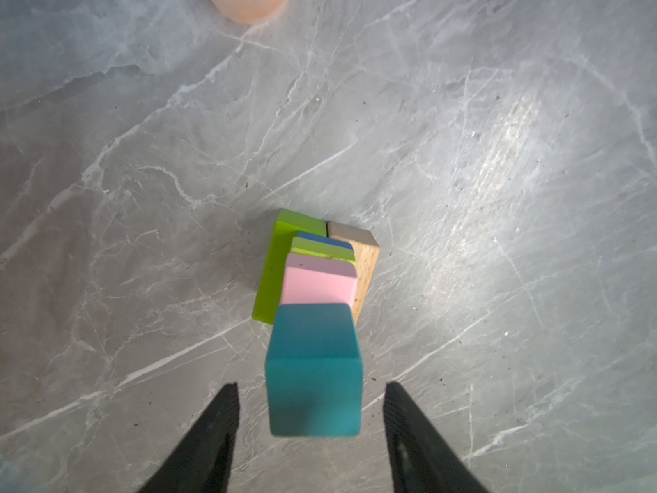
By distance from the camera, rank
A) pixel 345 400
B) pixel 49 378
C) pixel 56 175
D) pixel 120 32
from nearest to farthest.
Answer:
1. pixel 345 400
2. pixel 120 32
3. pixel 56 175
4. pixel 49 378

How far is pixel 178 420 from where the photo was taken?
227mm

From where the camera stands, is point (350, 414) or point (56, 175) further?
point (56, 175)

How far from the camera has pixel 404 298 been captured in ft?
0.648

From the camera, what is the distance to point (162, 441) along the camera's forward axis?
23.4 cm

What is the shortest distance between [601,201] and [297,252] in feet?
0.638

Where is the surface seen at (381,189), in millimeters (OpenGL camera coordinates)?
(32, 34, -174)

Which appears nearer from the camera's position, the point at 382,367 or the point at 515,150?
the point at 515,150

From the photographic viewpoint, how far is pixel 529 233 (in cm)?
18.6

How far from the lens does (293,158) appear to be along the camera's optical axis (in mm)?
166

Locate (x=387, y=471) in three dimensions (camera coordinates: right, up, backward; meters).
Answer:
(0.051, -0.186, -0.250)

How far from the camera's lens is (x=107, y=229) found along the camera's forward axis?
176 millimetres

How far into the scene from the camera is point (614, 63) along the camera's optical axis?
6.22 inches

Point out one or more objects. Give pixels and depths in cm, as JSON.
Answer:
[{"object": "tan brick", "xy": [367, 266], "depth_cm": 15.7}, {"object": "teal cube", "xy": [314, 371], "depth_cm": 8.4}, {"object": "lime green brick", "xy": [269, 273], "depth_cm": 15.6}]

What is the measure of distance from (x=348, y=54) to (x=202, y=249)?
143 mm

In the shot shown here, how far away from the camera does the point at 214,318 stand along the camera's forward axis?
198mm

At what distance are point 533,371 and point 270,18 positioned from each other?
0.284 meters

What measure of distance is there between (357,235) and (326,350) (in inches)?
3.52
